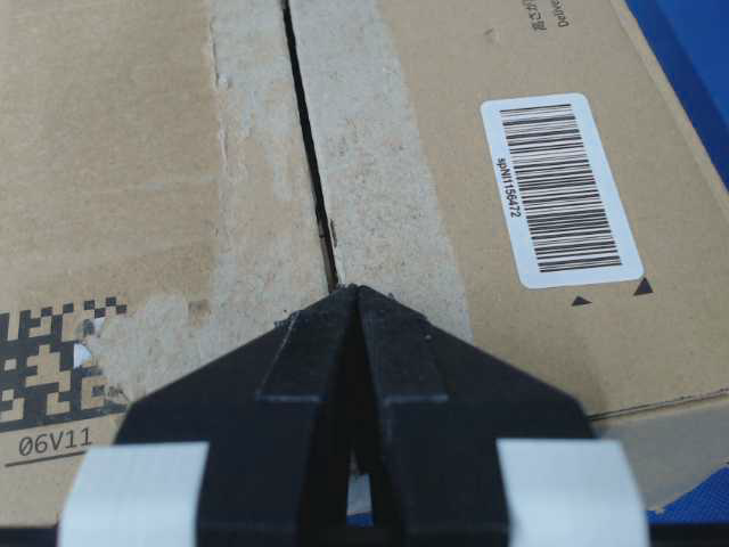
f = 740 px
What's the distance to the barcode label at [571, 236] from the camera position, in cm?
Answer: Somewhere near 17cm.
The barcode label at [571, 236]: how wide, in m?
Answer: Something like 0.03m.
